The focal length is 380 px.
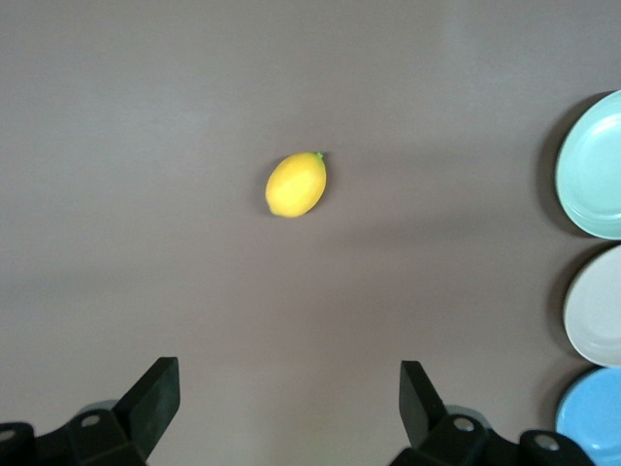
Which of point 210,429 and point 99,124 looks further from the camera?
point 210,429

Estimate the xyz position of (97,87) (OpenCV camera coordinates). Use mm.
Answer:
(-270, -186, 465)

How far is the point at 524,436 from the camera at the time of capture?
0.333 feet

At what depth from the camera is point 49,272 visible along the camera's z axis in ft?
1.721

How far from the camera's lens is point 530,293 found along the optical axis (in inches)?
21.71

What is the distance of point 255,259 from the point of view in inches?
20.79

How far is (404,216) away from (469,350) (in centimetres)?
23.8

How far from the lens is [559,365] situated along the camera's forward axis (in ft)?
1.903

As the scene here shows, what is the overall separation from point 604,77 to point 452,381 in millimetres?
468

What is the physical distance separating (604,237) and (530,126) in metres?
0.189

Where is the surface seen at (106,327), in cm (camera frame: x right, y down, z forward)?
(-30.4, 13.3, 54.8)

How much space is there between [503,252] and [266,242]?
13.29 inches

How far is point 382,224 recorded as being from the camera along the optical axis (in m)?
0.522

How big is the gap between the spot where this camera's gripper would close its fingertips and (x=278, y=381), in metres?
0.443

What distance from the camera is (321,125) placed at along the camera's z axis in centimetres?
48.6

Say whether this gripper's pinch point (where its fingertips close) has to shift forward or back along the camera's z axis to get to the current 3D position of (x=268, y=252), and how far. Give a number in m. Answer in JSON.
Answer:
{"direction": "forward", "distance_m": 0.362}

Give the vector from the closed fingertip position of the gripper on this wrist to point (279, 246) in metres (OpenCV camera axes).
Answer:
(-0.036, -0.050, 0.360)

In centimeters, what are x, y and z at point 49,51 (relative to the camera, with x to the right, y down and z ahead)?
(-32.0, -22.5, 45.3)

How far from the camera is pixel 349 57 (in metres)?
0.466

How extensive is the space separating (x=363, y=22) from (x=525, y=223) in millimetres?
347

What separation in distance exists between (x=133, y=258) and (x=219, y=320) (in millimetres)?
149

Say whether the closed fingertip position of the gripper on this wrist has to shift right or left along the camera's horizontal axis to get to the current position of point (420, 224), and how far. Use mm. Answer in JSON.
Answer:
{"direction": "right", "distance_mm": 159}

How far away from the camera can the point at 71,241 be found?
514 millimetres
